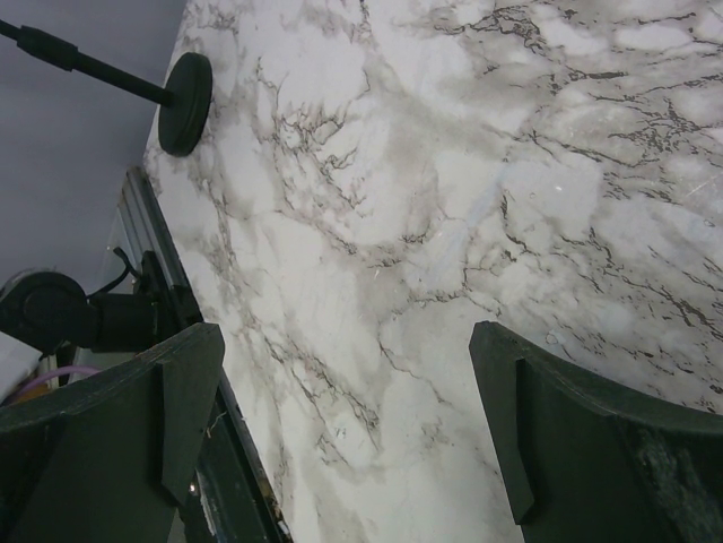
### What's nearer the camera in this picture, point (252, 509) or point (363, 153)?
Point (363, 153)

### Which object has the greater depth, point (540, 281) or point (221, 422)?
Point (221, 422)

### How far does point (180, 310) lie from the point of view of this shot (millimetres)?
456mm

### Who's farther from the camera here, point (346, 507) or point (163, 179)?
Point (163, 179)

### Estimate the real-world distance between point (363, 153) and point (221, 422). Give it in millimetres.
251mm

### distance point (540, 281) and point (163, 179)
Give it in millimetres.
492mm

